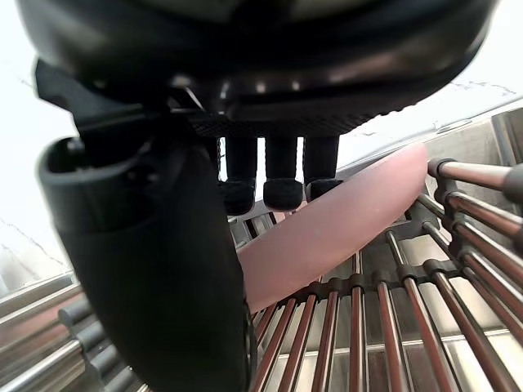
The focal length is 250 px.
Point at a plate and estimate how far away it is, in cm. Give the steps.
Position in the image: (343, 229)
Edge pixels: (318, 199), (354, 253)
Apparent size = sqrt((354 - 318)**2 + (253 - 199)**2) = 65 px
Physical size ~ 2.7 cm
Distance from the camera = focal length * physical size / apparent size = 250 * 2.7 / 65 = 10.4 cm
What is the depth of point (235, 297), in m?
0.07
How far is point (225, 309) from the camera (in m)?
0.07
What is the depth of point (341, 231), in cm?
9.8
